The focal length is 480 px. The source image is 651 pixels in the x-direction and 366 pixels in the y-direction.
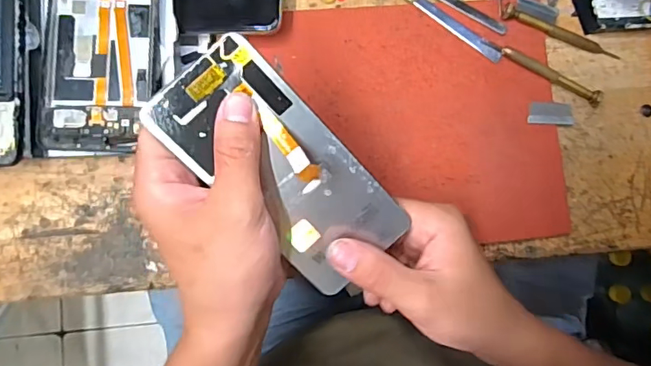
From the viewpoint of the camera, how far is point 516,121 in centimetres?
37.9

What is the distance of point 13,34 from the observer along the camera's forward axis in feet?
1.193

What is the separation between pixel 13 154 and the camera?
365 millimetres

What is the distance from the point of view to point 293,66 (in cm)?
38.8

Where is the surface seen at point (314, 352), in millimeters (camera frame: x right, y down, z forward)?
(-8, 155, 455)

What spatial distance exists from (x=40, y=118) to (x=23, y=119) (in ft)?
0.037

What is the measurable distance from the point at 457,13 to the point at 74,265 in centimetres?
36.1

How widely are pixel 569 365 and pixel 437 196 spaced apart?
150 millimetres

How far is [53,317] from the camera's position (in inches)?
42.27

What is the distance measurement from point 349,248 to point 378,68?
169mm

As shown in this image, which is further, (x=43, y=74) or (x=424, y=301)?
(x=43, y=74)

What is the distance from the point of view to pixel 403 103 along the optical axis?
387 millimetres

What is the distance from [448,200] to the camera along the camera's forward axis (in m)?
0.382

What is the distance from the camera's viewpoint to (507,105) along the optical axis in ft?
1.242

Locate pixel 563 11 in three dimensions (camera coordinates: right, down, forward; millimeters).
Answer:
(208, -149, 393)

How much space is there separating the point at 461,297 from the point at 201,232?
6.15 inches

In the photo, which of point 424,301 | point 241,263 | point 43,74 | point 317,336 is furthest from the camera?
point 317,336

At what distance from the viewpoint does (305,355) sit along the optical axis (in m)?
0.456

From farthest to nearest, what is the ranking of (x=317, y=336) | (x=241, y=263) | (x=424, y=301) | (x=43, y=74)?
(x=317, y=336) > (x=43, y=74) > (x=424, y=301) > (x=241, y=263)

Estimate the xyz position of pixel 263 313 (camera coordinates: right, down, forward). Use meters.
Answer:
(-0.035, 0.076, 0.290)

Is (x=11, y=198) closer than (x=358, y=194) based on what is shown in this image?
No

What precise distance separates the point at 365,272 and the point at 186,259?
0.322 feet

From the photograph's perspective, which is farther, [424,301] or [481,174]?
[481,174]
